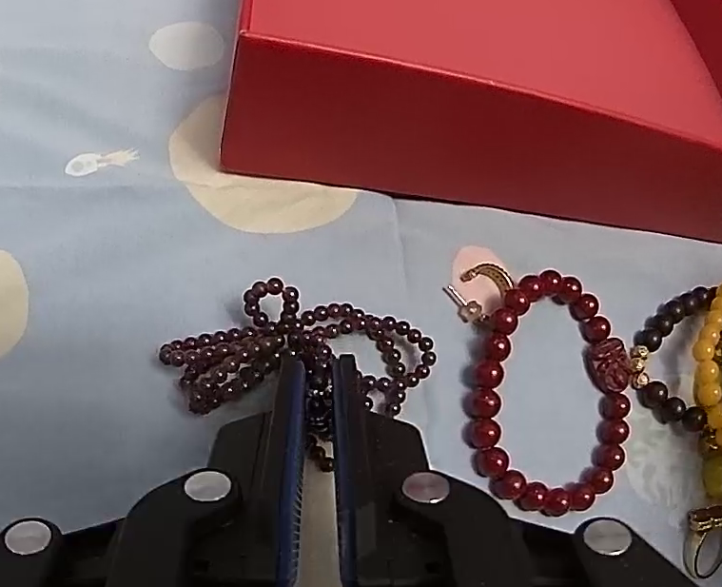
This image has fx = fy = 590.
(1) how far away is the red box at (506, 165) from the camera in this shot
Use centimeters. Leave out the unit.
Solution: 15.2
(2) I'd like the distance from the camera to the small gold earring at (478, 288). Use centimeters. Leave out the unit.
Solution: 16.2
(3) Which sits further from the lens, point (228, 510) or point (68, 134)?
Solution: point (68, 134)
